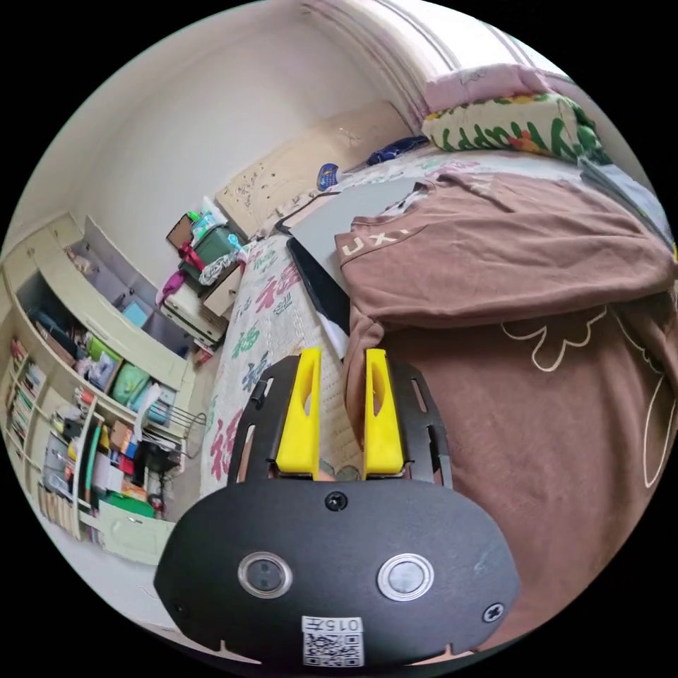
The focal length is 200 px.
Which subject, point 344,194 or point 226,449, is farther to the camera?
point 344,194

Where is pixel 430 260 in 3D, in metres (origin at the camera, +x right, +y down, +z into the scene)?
(0.150, -0.146, 0.304)

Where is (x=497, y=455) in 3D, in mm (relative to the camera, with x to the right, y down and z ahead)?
(138, 98, 129)

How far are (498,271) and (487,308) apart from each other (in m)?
0.098

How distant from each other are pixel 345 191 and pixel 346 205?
20.02 inches

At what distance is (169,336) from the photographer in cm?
247.5

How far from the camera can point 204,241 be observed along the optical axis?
166.6 cm

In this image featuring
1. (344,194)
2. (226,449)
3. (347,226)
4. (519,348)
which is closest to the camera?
(519,348)

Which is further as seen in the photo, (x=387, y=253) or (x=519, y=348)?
(x=387, y=253)

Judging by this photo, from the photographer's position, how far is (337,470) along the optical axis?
0.219 m

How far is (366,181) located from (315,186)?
1.111 meters

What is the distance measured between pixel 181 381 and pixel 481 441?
314.9 cm

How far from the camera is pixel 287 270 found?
0.742 meters

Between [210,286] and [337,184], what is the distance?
173.7 centimetres

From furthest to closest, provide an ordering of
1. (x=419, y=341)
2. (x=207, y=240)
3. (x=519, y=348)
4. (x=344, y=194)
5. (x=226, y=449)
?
(x=207, y=240) → (x=344, y=194) → (x=226, y=449) → (x=419, y=341) → (x=519, y=348)

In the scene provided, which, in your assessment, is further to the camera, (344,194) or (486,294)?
(344,194)

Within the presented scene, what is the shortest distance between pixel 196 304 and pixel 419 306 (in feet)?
8.795

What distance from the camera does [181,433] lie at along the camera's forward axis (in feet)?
5.779

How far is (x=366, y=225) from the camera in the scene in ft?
1.645

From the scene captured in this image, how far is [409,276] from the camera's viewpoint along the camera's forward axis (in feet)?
1.009

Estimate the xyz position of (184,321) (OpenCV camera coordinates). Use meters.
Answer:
(-2.020, -0.311, 2.035)

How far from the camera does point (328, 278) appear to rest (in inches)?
18.72

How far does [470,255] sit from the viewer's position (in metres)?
0.264
